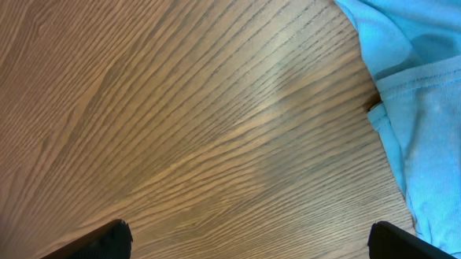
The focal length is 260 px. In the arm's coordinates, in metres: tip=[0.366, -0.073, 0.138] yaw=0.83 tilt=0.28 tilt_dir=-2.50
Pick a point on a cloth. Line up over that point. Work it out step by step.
Cloth: at (433, 39)
Where the gripper would land: (295, 121)
Error right in the image ≈ 0.089 m
Error up in the image ≈ 0.068 m
Image right, in the arm's axes = (cos(yaw), sin(yaw)) = (cos(0.83), sin(0.83)) = (0.675, 0.738)
Image up, in the arm's axes = (-sin(yaw), cos(yaw)) = (-0.738, 0.675)
Move = error right · image right + error up · image up = 0.089 · (0.675, 0.738) + 0.068 · (-0.738, 0.675) = (0.010, 0.112) m
Target = tip + move = (0.366, -0.073) + (0.010, 0.112) = (0.376, 0.039) m
Length of the move = √(0.010² + 0.112²) = 0.112 m
Lined up already (within 0.02 m)? 0.112 ≥ 0.02, so no
